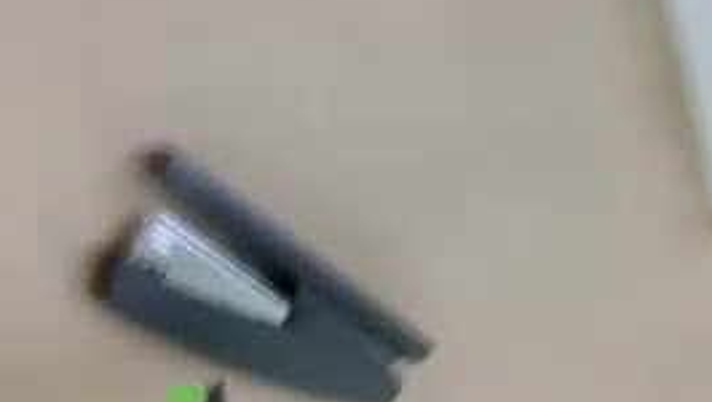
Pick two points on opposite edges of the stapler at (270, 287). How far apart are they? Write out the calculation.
True size ≈ 4.8 cm
Edges: (231, 366), (295, 239)
Size in the image = √((295 − 231)² + (366 − 239)²) = 142 px
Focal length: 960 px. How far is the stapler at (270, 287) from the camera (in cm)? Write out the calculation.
Depth = focal length × true size ÷ size in the image = 960 × 4.8 ÷ 142 = 32.5 cm
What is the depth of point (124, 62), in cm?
32.5
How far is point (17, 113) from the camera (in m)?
0.306
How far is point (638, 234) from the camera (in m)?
0.434
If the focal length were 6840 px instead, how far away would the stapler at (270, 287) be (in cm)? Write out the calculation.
Depth = focal length × true size ÷ size in the image = 6840 × 4.8 ÷ 142 = 231.2 cm
